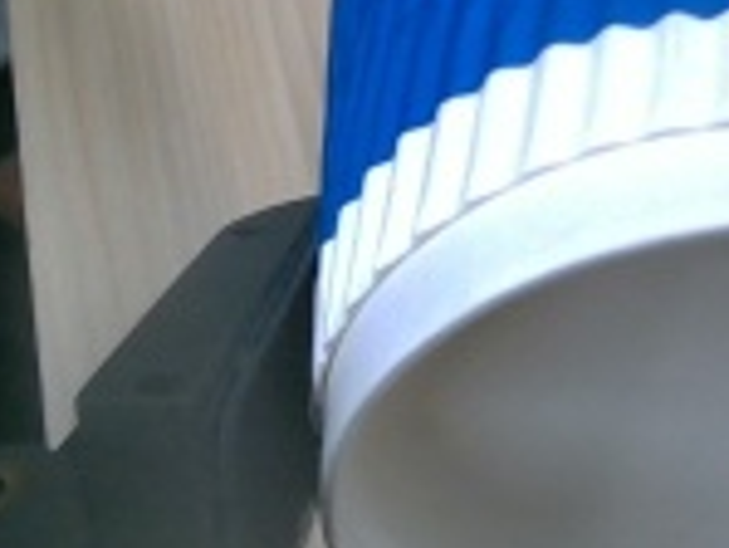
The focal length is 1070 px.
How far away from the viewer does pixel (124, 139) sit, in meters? Somewhere near 0.225 m.
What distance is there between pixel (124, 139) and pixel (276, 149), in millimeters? That's roughly 33 mm.
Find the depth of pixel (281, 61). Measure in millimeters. Estimated at 222 mm.
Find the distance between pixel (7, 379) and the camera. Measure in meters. About 0.307 m from the camera.
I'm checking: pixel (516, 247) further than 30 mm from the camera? yep
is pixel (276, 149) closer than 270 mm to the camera yep
